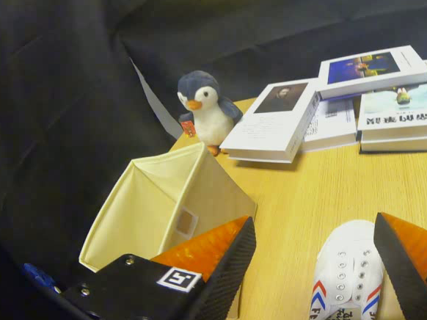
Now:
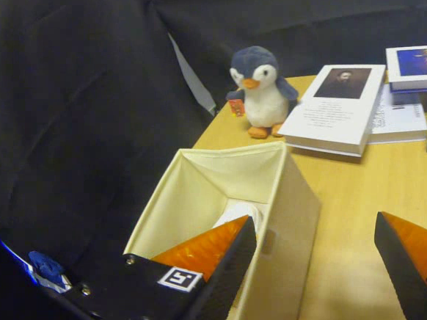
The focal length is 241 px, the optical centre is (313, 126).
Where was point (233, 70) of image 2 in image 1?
[179, 93]
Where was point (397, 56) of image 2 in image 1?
[329, 67]
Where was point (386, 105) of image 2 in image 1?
[320, 114]
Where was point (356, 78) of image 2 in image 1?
[293, 93]
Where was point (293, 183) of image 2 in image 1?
[215, 184]
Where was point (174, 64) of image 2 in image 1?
[141, 94]
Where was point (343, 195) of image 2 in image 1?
[278, 201]
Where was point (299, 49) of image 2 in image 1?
[249, 74]
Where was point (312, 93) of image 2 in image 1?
[253, 110]
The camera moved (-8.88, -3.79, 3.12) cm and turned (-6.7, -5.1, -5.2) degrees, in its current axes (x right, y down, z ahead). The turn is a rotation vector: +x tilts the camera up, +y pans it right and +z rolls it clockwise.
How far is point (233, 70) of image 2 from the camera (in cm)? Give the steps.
Match in image 1: (179, 93)
Lens distortion: too large to triangulate
Depth by eye ≈ 48.3 cm
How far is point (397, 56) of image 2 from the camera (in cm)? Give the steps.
Match in image 1: (329, 67)
Lens distortion: too large to triangulate
Depth by eye ≈ 52.5 cm
